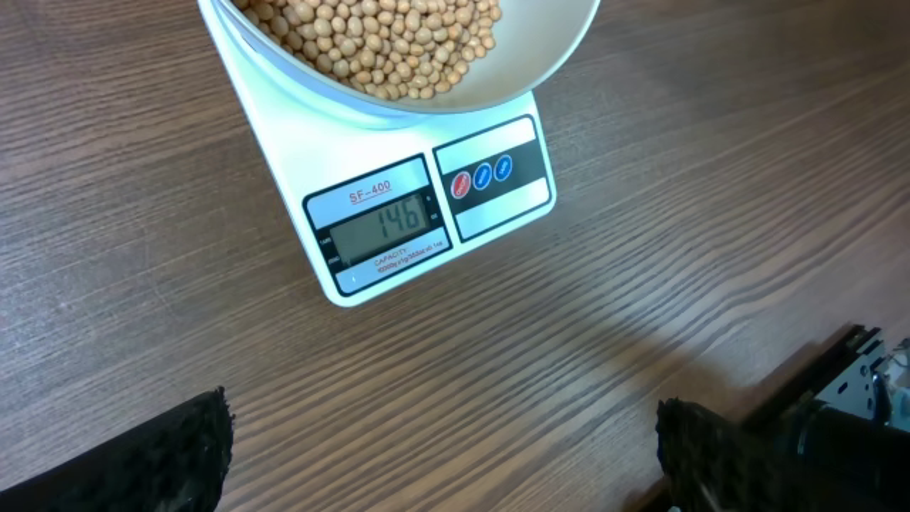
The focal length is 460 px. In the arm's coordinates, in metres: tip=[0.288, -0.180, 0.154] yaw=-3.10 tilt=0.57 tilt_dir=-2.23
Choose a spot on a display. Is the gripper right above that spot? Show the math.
Display: pixel (371, 233)
Where the gripper would land: (335, 309)
Gap right in the image ≈ 0.016 m
Gap up in the image ≈ 0.041 m
Image right, in the arm's axes = (cos(yaw), sin(yaw)) = (cos(-3.10), sin(-3.10)) = (-0.999, -0.042)
Image up, in the arm's axes = (-sin(yaw), cos(yaw)) = (0.042, -0.999)
Move = gap right × image right + gap up × image up = 0.016 × (-0.999, -0.042) + 0.041 × (0.042, -0.999) = (-0.014, -0.042) m
Goal = tip + move = (0.288, -0.180) + (-0.014, -0.042) = (0.274, -0.222) m
Length of the move = √((-0.014)² + (-0.042)²) = 0.044 m
Lined up (within 0.02 m)? 0.044 ≥ 0.02, so no
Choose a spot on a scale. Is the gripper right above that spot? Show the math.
Scale: pixel (405, 192)
Where the gripper would land: (335, 309)
Gap right in the image ≈ 0.033 m
Gap up in the image ≈ 0.063 m
Image right, in the arm's axes = (cos(yaw), sin(yaw)) = (cos(-3.10), sin(-3.10)) = (-0.999, -0.042)
Image up, in the arm's axes = (-sin(yaw), cos(yaw)) = (0.042, -0.999)
Move = gap right × image right + gap up × image up = 0.033 × (-0.999, -0.042) + 0.063 × (0.042, -0.999) = (-0.030, -0.064) m
Goal = tip + move = (0.288, -0.180) + (-0.030, -0.064) = (0.258, -0.244) m
Length of the move = √((-0.030)² + (-0.064)²) = 0.071 m
Lined up (within 0.02 m)? 0.071 ≥ 0.02, so no
